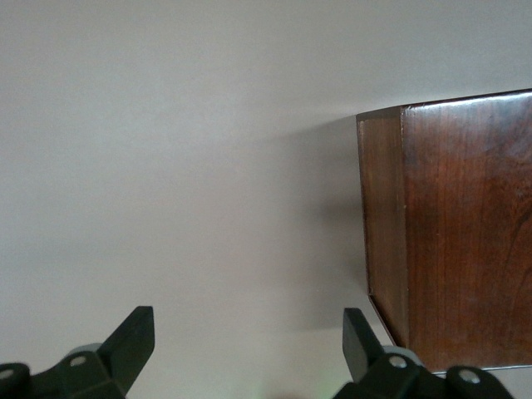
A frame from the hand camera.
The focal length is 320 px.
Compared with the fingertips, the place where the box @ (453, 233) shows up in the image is higher.
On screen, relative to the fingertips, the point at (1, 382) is lower.
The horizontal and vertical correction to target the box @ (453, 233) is 22.6 cm right and 0.8 cm up.
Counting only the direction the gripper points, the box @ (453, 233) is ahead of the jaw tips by 21.3 cm.
